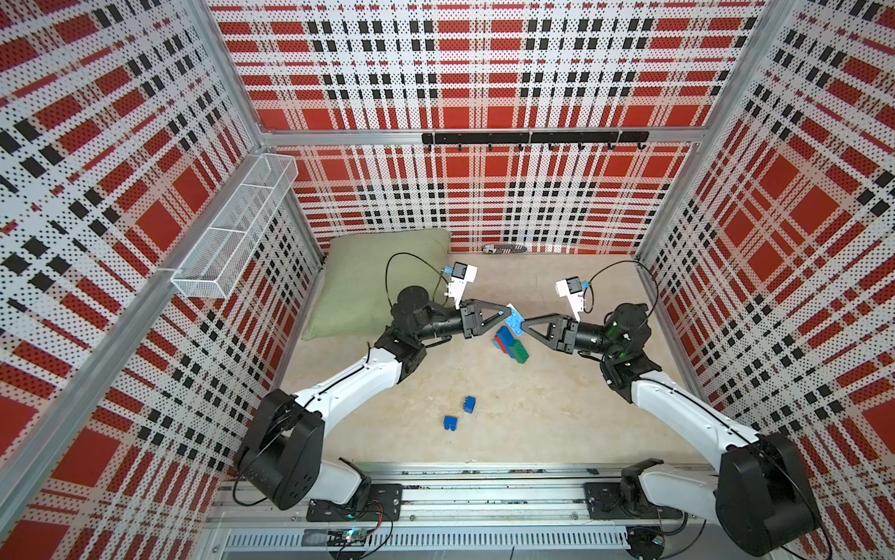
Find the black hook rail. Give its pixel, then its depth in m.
(429, 138), 0.896 m
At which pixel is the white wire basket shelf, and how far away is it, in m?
(214, 262), 0.706 m
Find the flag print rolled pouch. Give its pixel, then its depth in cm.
(492, 248), 123.0 cm
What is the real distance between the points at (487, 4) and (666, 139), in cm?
58.3
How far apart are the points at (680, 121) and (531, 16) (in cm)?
48.1
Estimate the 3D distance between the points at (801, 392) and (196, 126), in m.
1.358
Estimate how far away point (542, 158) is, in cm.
99.9
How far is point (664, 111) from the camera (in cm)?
88.7
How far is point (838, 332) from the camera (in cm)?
61.5
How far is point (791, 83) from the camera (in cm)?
70.3
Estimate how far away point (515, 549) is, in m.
0.700
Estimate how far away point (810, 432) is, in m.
0.669
